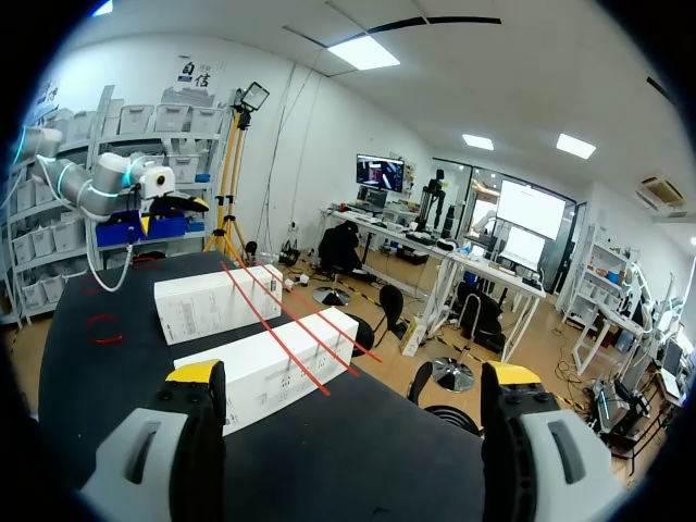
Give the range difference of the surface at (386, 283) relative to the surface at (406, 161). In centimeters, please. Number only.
-180
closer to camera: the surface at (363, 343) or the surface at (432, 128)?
surface at (363, 343)
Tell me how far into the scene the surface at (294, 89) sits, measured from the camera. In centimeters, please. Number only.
216
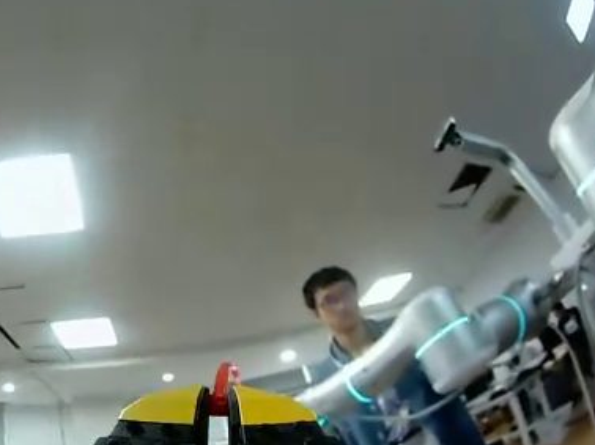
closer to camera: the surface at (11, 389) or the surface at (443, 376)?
surface at (443, 376)
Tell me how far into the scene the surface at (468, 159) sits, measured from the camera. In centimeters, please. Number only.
289
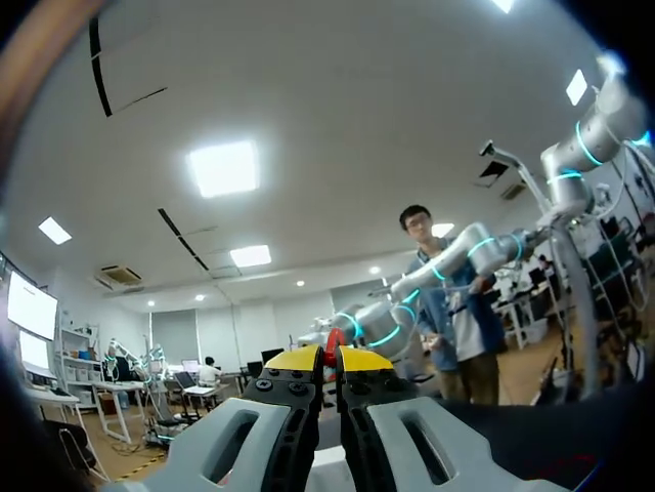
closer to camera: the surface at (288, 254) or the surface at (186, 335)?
surface at (288, 254)
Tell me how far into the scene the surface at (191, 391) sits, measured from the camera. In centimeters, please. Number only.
158
